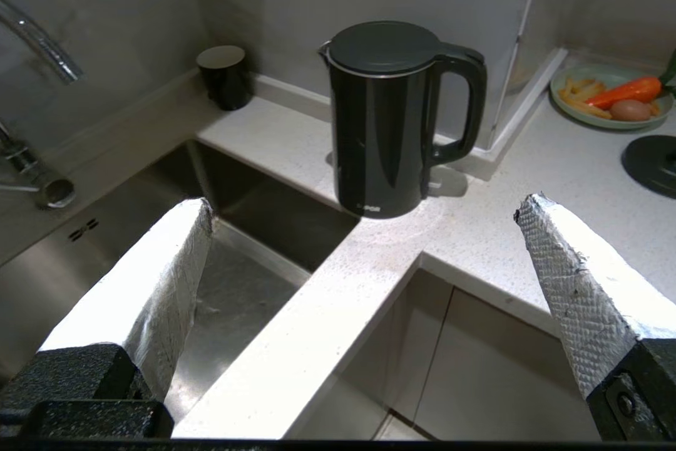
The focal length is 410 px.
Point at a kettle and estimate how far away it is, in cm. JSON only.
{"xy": [388, 119], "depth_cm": 48.0}
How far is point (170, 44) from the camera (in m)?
0.776
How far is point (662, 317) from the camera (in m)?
0.077
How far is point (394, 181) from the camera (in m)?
0.550
